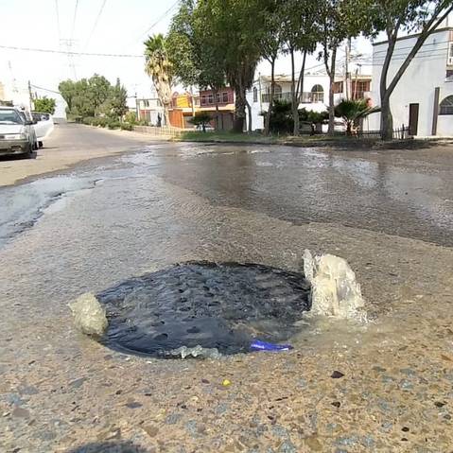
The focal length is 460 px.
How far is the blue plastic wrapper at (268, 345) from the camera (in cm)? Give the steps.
Opposite edges: (250, 343), (290, 349)
Actual size ≈ 21.2 cm
Size in the image = sqrt((290 - 250)^2 + (349 - 343)^2) = 40 px
Depth = focal length * actual size / size in the image = 460 * 21.2 / 40 = 243.8 cm
